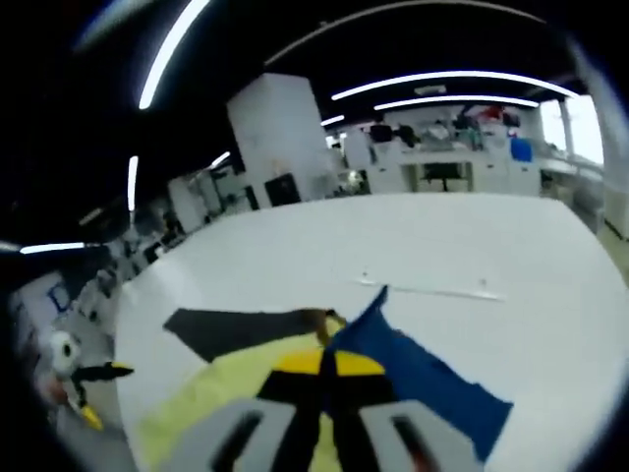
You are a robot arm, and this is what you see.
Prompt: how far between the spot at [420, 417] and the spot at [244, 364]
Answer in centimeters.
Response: That's roughly 30.2 cm.

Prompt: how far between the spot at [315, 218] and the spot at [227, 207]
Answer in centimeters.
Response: That's roughly 552.3 cm.

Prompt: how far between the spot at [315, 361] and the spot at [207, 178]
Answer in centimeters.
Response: That's roughly 665.8 cm.

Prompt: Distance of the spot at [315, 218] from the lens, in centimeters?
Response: Somewhere near 85.9 cm.

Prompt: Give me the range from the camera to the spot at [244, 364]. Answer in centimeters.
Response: About 27.5 cm.

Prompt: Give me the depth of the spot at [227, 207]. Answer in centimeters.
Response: That's 547.0 cm.

